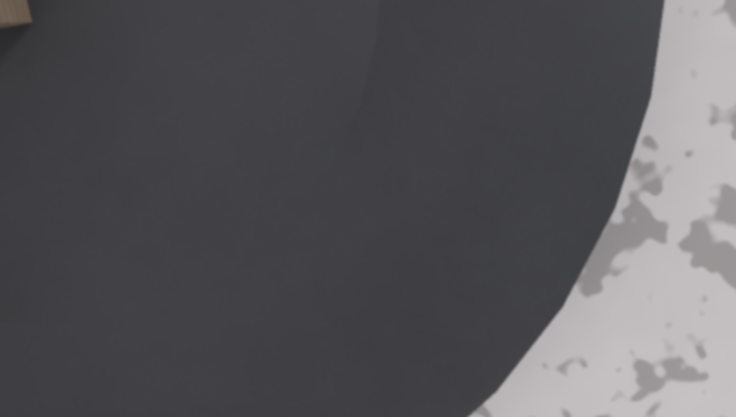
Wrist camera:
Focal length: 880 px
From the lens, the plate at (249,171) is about 194 mm away.
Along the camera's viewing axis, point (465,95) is 179 mm out.
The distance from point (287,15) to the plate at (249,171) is 35 mm.
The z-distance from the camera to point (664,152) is 186 mm.
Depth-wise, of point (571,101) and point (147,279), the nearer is point (571,101).
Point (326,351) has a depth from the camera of 194 mm.
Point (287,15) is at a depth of 186 mm.
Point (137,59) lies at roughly 192 mm from the camera.
